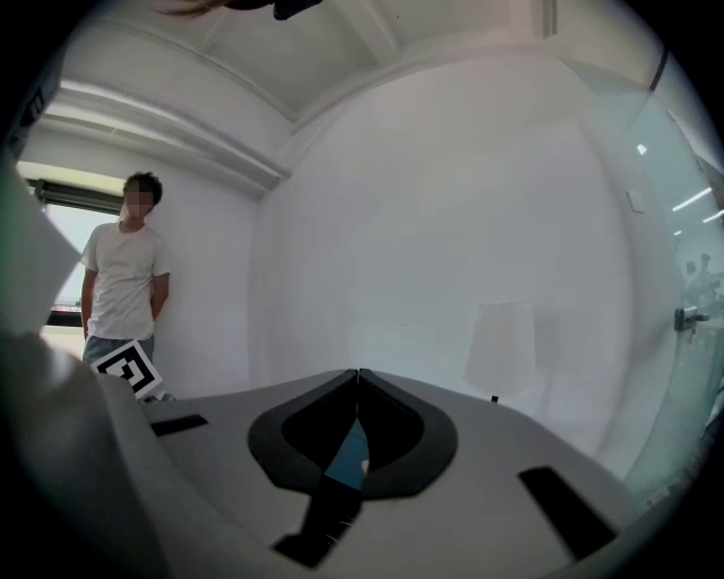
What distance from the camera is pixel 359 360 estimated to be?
2.282ft

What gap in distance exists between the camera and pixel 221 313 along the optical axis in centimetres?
110.2

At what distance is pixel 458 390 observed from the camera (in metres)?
0.488

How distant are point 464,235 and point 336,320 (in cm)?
62.0

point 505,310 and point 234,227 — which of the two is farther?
point 234,227

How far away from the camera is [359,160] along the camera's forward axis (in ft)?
2.498

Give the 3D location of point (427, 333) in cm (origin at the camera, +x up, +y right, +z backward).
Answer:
(-15.3, 22.3, -56.3)

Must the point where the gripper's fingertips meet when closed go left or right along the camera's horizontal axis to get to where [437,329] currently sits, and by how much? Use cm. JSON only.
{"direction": "right", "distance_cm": 26.0}

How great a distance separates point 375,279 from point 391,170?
49.8 cm

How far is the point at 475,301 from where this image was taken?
1.601 ft

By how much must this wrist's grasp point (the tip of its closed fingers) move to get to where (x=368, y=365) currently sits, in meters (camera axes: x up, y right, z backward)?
(-0.264, 0.029, -0.563)

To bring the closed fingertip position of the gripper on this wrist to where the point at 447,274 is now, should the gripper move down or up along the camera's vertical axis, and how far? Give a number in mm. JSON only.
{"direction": "up", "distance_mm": 103}

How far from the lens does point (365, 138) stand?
750mm

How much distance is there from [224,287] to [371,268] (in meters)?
1.206

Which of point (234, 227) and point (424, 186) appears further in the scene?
point (234, 227)

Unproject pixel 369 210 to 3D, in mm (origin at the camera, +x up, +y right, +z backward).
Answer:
(344, 29, -713)

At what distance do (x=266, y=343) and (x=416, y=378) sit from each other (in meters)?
1.025

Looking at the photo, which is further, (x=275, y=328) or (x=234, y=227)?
(x=234, y=227)

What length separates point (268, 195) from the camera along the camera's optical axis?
1236 millimetres

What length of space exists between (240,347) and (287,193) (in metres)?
1.274

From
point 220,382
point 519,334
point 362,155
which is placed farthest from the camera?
point 220,382

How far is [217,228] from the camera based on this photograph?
1069mm

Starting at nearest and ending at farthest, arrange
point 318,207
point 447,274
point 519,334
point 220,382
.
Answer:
point 519,334 < point 447,274 < point 318,207 < point 220,382

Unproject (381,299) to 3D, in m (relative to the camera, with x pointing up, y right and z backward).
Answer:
(-0.040, 0.074, -0.660)

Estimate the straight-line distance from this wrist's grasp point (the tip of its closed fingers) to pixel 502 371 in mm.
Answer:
327

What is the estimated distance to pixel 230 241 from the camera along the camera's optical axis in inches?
45.70

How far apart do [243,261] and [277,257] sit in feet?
1.574
